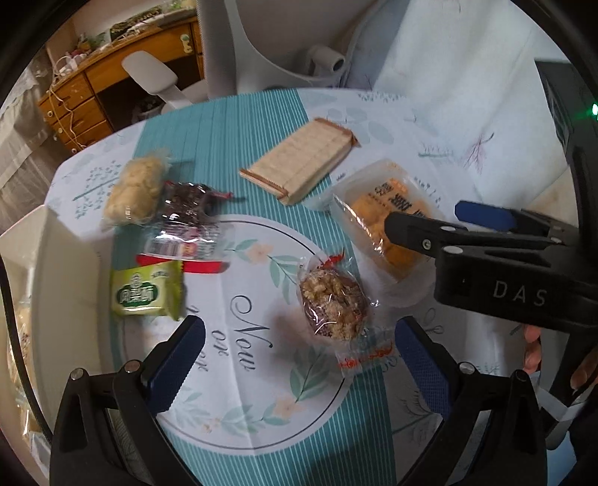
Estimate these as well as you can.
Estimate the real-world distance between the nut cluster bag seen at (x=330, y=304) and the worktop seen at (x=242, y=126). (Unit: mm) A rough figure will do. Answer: 225 millimetres
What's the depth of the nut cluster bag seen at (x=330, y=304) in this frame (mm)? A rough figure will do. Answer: 146 millimetres
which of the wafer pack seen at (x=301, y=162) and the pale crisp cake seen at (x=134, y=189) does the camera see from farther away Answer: the wafer pack
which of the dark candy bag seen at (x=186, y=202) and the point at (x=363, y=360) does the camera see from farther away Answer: the dark candy bag seen at (x=186, y=202)
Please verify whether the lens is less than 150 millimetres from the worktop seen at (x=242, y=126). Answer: no
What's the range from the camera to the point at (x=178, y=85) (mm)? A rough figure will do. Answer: 957 millimetres
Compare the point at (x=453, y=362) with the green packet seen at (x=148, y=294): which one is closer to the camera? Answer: the point at (x=453, y=362)
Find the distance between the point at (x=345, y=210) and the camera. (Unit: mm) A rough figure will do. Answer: 165 millimetres
